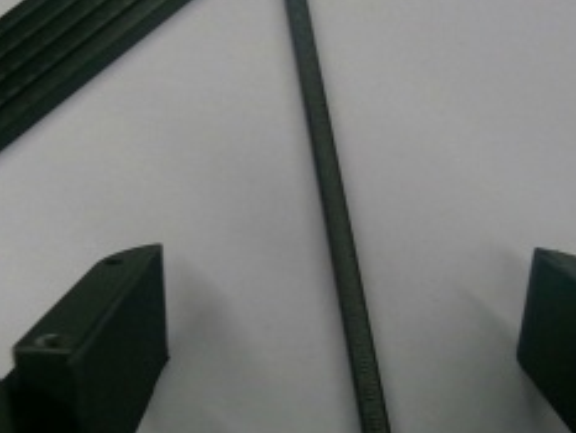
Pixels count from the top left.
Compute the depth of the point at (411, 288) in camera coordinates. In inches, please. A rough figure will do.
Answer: 4 inches, roughly.
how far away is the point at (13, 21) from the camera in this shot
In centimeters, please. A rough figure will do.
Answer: 14 centimeters.
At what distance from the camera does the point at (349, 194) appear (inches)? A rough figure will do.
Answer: That's 5 inches.
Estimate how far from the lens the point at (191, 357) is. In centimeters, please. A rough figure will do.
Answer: Looks like 10 centimeters.
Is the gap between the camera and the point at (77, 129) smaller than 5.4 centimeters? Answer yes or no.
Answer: no
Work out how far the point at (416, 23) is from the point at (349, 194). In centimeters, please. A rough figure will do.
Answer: Estimated: 6 centimeters.
